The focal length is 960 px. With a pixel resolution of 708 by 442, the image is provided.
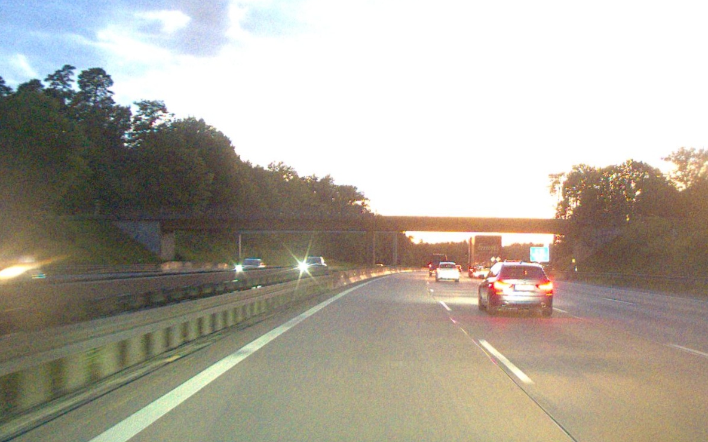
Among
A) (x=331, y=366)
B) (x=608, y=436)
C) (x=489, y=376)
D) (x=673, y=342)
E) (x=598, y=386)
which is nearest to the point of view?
(x=608, y=436)

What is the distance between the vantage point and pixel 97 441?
25.7ft

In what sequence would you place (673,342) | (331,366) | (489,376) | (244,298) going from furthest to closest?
(244,298), (673,342), (331,366), (489,376)

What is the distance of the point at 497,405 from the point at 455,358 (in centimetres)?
473

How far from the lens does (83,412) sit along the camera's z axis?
30.3 ft

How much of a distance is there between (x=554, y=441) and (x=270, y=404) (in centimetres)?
316

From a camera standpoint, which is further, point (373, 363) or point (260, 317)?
point (260, 317)

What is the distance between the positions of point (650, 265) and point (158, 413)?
71.2 metres

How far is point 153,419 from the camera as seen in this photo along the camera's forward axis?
29.3 ft

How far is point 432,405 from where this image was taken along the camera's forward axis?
9.81 m

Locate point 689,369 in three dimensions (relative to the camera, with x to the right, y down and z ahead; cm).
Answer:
(478, 202, 1347)

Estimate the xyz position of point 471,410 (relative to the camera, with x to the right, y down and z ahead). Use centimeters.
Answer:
(118, 180, 955)

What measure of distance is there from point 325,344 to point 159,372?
15.2 ft

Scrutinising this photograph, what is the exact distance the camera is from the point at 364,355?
14831 millimetres

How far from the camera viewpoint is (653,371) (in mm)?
13152

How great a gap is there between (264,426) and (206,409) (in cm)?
113

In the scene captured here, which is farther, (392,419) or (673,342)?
(673,342)

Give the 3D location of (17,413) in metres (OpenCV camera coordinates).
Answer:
(-3.24, 1.77, 9.45)

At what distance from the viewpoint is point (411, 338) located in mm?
18110

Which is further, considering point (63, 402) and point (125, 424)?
point (63, 402)

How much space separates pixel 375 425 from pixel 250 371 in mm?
4306

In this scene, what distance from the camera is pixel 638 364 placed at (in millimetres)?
14084

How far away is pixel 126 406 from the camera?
957 cm
